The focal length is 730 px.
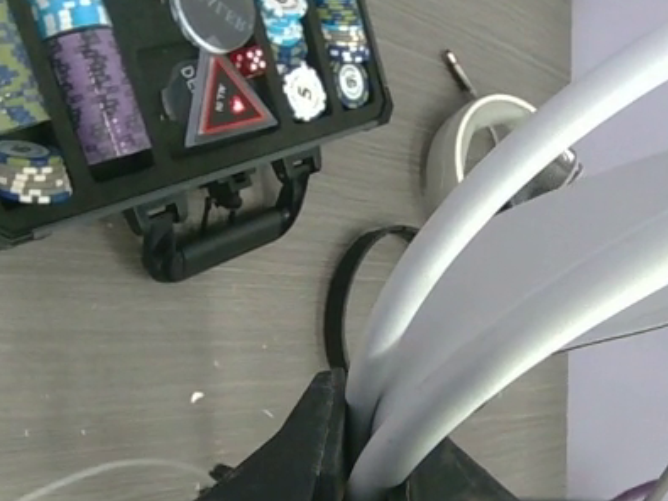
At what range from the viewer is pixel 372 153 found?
651mm

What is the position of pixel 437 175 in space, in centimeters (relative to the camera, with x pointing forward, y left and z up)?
(67.5, -9.6, 6.8)

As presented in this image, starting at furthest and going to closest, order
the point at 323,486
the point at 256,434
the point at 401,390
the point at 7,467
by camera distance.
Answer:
1. the point at 256,434
2. the point at 7,467
3. the point at 401,390
4. the point at 323,486

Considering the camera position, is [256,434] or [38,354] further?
[256,434]

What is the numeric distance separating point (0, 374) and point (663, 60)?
16.44 inches

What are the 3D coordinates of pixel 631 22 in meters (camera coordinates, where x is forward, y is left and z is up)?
(0.886, -0.362, 0.275)

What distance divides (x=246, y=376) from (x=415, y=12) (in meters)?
0.383

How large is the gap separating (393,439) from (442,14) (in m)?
0.699

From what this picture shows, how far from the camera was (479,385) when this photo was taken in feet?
0.282

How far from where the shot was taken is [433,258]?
0.358ft

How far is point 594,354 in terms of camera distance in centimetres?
86.0

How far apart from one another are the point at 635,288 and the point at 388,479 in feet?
0.123

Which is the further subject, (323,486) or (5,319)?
(5,319)

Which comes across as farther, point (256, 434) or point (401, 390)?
point (256, 434)

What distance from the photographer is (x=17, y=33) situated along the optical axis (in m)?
0.387

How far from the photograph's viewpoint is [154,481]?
1.592 ft

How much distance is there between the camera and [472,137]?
732 millimetres

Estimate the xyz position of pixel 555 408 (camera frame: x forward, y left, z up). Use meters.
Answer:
(0.838, -0.262, -0.187)

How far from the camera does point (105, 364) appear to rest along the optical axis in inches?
18.47

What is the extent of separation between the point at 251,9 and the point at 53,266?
207 millimetres

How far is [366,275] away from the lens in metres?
0.634

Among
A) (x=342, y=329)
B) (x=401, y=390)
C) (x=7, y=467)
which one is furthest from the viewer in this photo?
(x=342, y=329)
